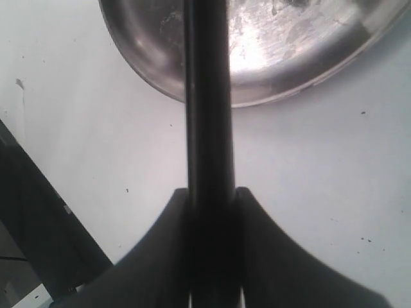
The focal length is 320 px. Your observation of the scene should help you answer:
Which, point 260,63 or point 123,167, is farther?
point 123,167

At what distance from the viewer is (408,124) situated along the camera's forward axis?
17.1 centimetres

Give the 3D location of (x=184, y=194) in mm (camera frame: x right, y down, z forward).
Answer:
(-7, 18, 108)

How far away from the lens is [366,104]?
0.182 metres

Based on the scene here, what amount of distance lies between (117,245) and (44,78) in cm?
20.5

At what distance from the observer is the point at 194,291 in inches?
3.91

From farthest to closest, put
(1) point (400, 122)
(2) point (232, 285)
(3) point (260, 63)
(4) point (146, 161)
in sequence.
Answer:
(4) point (146, 161) > (3) point (260, 63) > (1) point (400, 122) > (2) point (232, 285)

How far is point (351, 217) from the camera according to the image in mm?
190

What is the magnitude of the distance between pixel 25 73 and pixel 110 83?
15.6cm

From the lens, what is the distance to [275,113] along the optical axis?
8.36 inches

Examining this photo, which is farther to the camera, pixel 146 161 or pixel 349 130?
pixel 146 161

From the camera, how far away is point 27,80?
0.385 m

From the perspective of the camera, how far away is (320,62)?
188mm

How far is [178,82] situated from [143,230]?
138mm

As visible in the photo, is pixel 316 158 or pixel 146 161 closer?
pixel 316 158

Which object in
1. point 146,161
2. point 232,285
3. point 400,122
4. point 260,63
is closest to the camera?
point 232,285

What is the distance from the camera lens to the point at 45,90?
36.4cm

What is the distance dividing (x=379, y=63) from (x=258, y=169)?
0.319 feet

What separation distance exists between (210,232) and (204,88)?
4.5 centimetres

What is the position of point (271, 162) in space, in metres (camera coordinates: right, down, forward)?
(0.045, 0.015, 0.215)

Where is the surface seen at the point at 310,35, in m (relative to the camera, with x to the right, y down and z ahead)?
(0.064, -0.064, 0.193)

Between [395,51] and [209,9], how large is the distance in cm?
12.4

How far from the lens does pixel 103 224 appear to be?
1.043 feet
